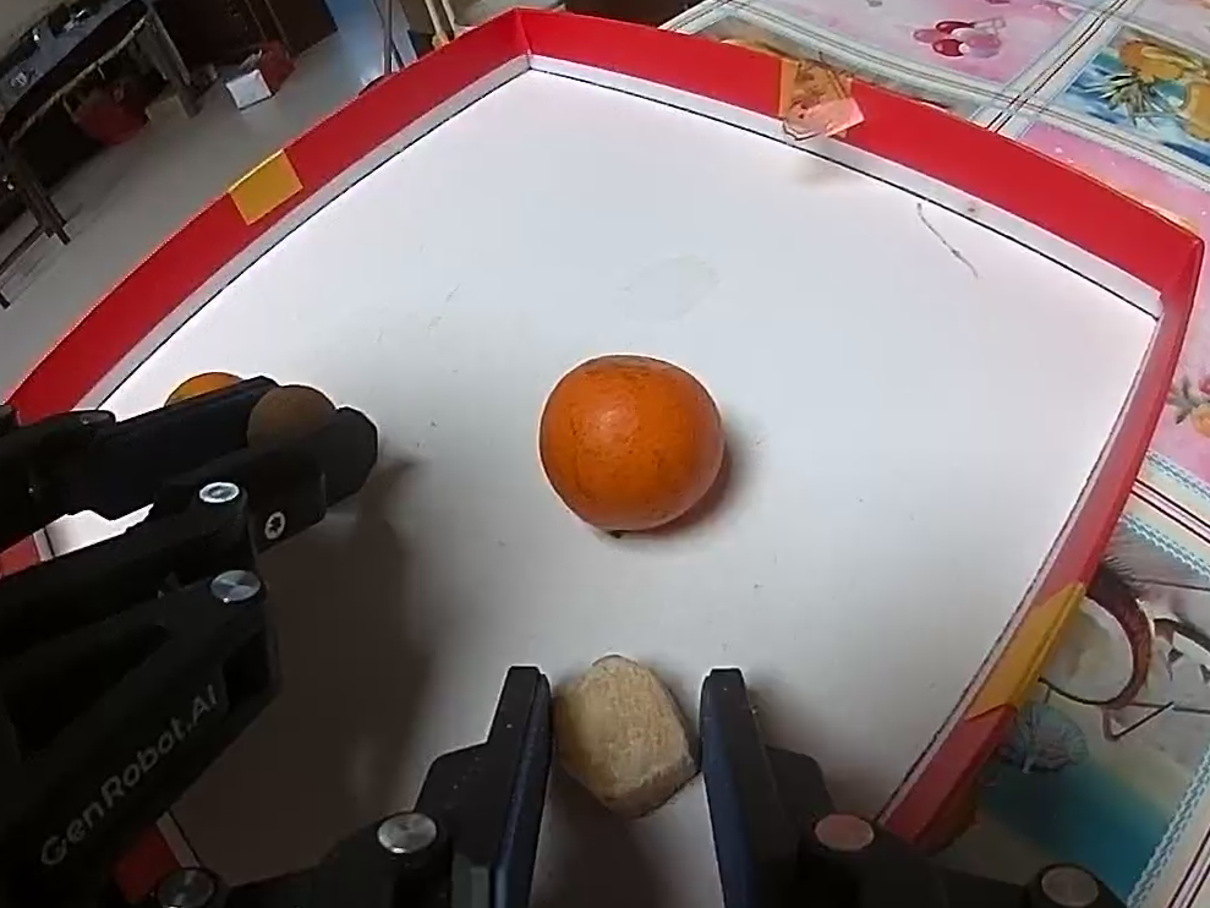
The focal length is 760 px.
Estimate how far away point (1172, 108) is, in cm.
20.9
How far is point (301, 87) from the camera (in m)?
2.39
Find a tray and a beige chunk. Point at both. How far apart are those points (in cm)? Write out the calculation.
Tray: pixel (1166, 354), depth ≈ 12.4 cm
Beige chunk: pixel (624, 751), depth ≈ 11.1 cm
Gap across the image ≈ 13.0 cm
Depth gap = 12.4 - 11.1 = 1.3 cm
Distance = √(gap across the image² + depth gap²) = √(13.0² + 1.3²) = 13.1 cm
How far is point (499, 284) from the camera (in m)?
0.19
